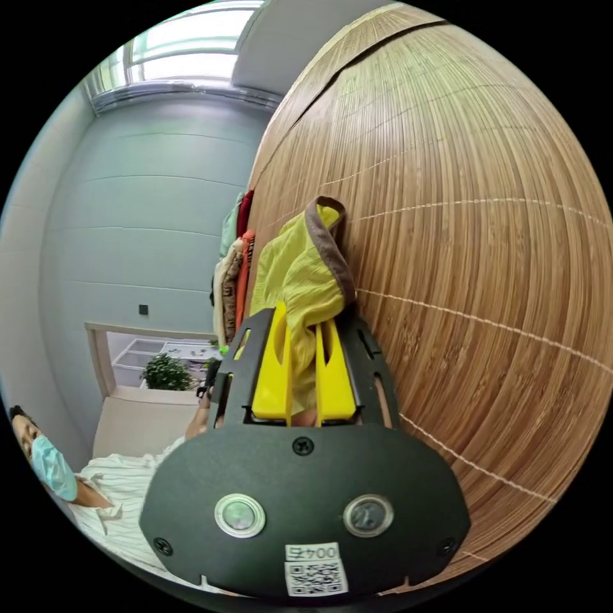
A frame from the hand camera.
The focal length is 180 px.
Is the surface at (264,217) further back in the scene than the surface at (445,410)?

Yes

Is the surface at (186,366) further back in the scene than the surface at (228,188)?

Yes

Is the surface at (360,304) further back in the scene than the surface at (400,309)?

Yes

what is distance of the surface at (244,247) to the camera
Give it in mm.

Approximately 579 millimeters

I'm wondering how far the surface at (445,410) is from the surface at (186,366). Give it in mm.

Approximately 3267 millimeters

